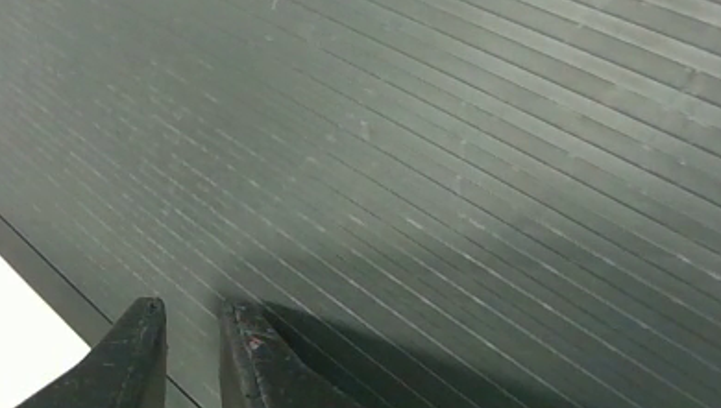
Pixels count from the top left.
is the surface at (x=683, y=351) closer than 2.1 in to the camera
Reply YES or NO.
=> NO
I need to know which of the surface at (x=651, y=117) and the surface at (x=424, y=213) is farther from the camera. Tell me briefly.
=> The surface at (x=424, y=213), by depth.
The surface at (x=372, y=370) is how far from the camera? (Unit: inches) Tell me briefly.
=> Roughly 5.2 in.
Is the surface at (x=618, y=39) at less than 2 in from the camera? Reply YES or NO.
=> NO
Estimate how far the surface at (x=424, y=213) lies from the surface at (x=683, y=351) in the physical scene. (Unit: inches) Tell me briefly.
=> 1.5 in or so.
Distance between the surface at (x=618, y=39) and the surface at (x=372, y=370) please
(Unit: inches) Tell me briefly.
=> Estimated: 2.5 in.
